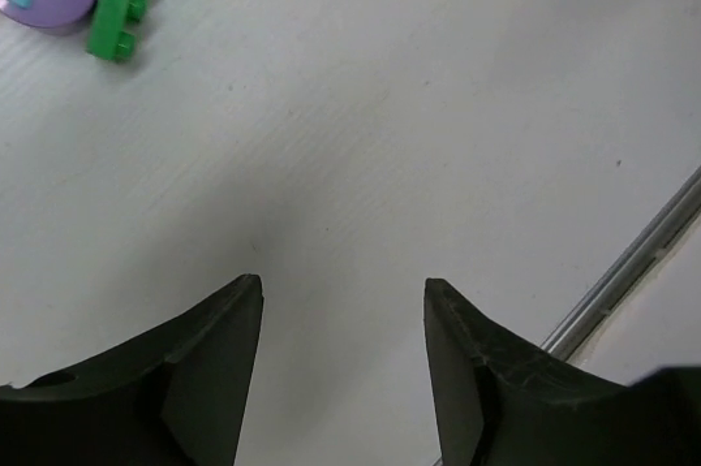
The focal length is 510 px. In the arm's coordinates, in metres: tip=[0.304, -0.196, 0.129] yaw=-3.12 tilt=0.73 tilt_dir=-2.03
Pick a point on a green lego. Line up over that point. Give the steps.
Green lego: at (112, 8)
Spot straight below the gripper: (258, 210)
Offset right in the image ≈ -0.057 m
Offset up in the image ≈ 0.086 m
Image right, in the arm's axes = (cos(yaw), sin(yaw)) = (cos(-3.12), sin(-3.12)) = (-1.000, -0.022)
Image up, in the arm's axes = (-sin(yaw), cos(yaw)) = (0.022, -1.000)
Move = offset right · image right + offset up · image up = -0.057 · (-1.000, -0.022) + 0.086 · (0.022, -1.000) = (0.059, -0.085) m
Goal = tip + move = (0.304, -0.196) + (0.059, -0.085) = (0.363, -0.281) m
Distance to move = √(0.059² + (-0.085)²) = 0.103 m
Already lined up (within 0.02 m)? 0.103 ≥ 0.02, so no
